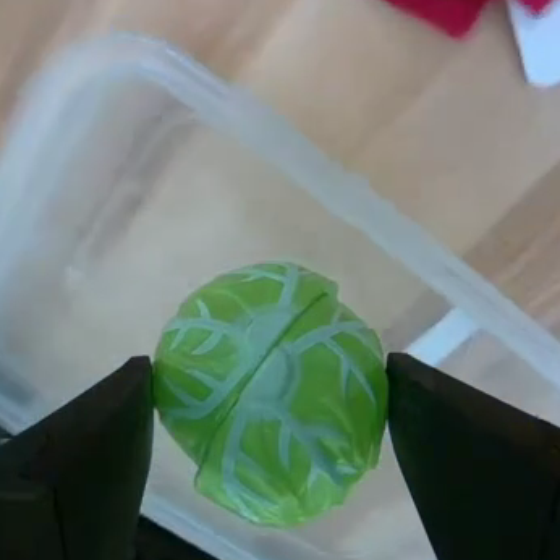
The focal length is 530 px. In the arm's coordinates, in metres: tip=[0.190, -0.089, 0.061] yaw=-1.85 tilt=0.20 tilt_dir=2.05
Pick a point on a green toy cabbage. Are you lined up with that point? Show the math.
Green toy cabbage: at (272, 416)
Where the gripper would land: (267, 379)
Gap right in the image ≈ 0.002 m
Gap up in the image ≈ 0.005 m, after correcting for the viewing angle (in raw pixels, the point is below the landing spot)
Image right, in the arm's axes = (cos(yaw), sin(yaw)) = (cos(-1.85), sin(-1.85)) = (-0.276, -0.961)
Image up, in the arm's axes = (-sin(yaw), cos(yaw)) = (0.961, -0.276)
Move = gap right · image right + gap up · image up = 0.002 · (-0.276, -0.961) + 0.005 · (0.961, -0.276) = (0.004, -0.003) m
New position = tip + move = (0.190, -0.089) + (0.004, -0.003) = (0.194, -0.092) m
Distance to move = √(0.004² + (-0.003)²) = 0.005 m
Lined up (within 0.02 m)? 0.005 < 0.02, so yes
